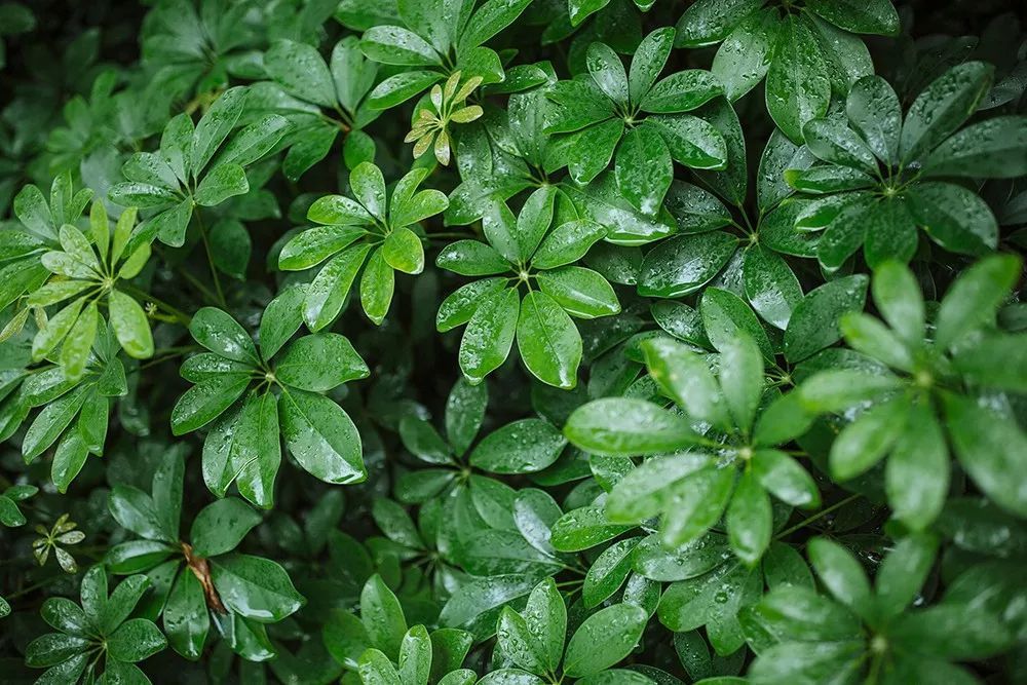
From the look of it, the plant stem at (211, 260) is 34.6 in from the camera.
The range from the camera to pixel (222, 129) is 31.2 in.
The distance between the lens and the small sprout at (444, 116) is 30.3 in.
The green leaf at (626, 428) sits 24.9 in from the camera.
From where the picture was taken, pixel (424, 73) is about 31.6 in away.
The camera is separated from pixel (226, 125) by 31.2 in.
The estimated distance from the plant stem at (211, 260) to the small sprout at (444, 116) is 9.5 in.
In camera coordinates, pixel (520, 175) has a depth of 31.4 in.
